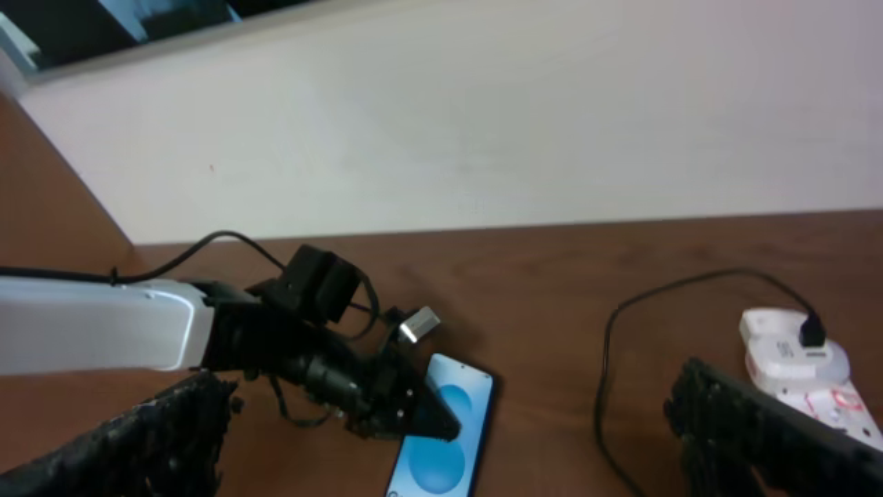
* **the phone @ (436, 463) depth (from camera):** 43 centimeters
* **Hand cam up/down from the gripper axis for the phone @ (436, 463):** Down
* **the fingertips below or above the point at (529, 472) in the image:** Above
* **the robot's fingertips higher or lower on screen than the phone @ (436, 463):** Higher
